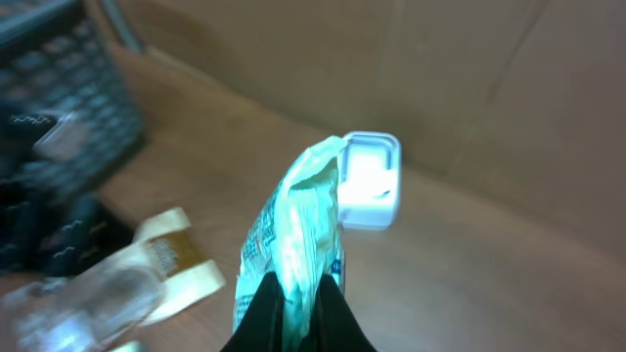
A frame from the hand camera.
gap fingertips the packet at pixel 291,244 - 1.7cm
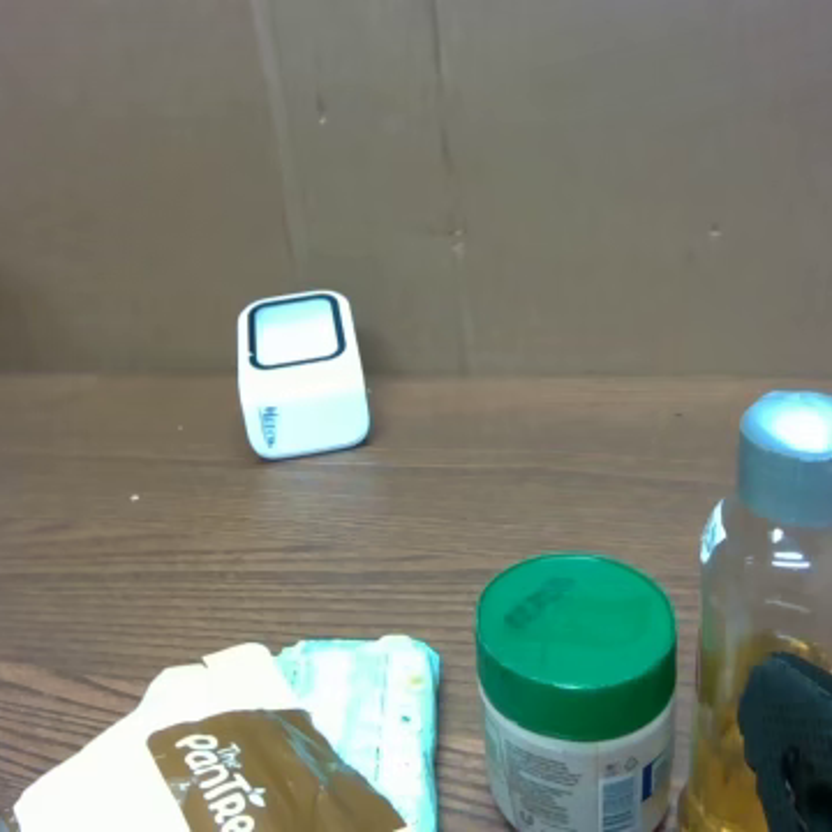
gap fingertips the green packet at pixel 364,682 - 22.1cm
